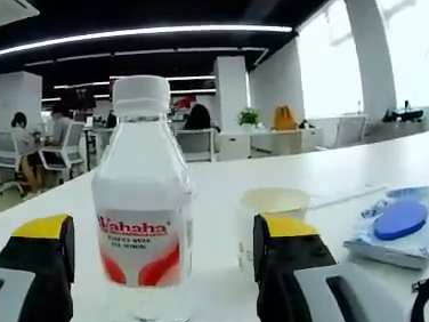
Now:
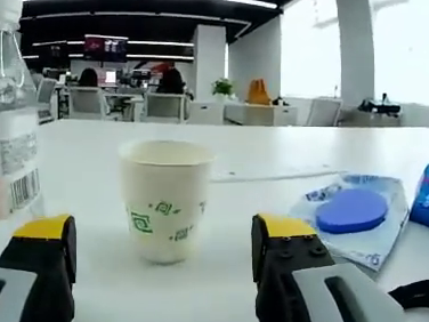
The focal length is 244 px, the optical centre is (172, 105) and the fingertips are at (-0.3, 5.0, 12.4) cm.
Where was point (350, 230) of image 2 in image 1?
[401, 235]
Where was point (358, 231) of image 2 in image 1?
[407, 234]
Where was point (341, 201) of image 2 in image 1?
[390, 214]
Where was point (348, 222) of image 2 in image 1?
[398, 229]
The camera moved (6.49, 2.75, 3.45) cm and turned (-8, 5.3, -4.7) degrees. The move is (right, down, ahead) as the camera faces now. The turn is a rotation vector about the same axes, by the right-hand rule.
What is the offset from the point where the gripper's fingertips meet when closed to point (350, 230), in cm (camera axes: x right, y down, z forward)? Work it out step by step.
In image 1: (401, 235)
Lens distortion: too large to triangulate
Estimated depth: about 14.6 cm
Right of the camera: about 15.4 cm
Down from the camera: about 10.7 cm
From the fingertips = (right, down, depth) - fingertips = (15.4, 10.7, 14.6) - (-0.3, 5.0, 12.4) = (15.7, 5.7, 2.2) cm
Between the fingers? no
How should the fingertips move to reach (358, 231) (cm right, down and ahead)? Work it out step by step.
In image 1: (407, 234)
Lens distortion: too large to triangulate
Estimated depth: about 14.1 cm
Right of the camera: about 16.0 cm
Down from the camera: about 10.8 cm
From the fingertips = (right, down, depth) - fingertips = (16.0, 10.8, 14.1) - (-0.3, 5.0, 12.4) = (16.3, 5.8, 1.7) cm
Between the fingers? no
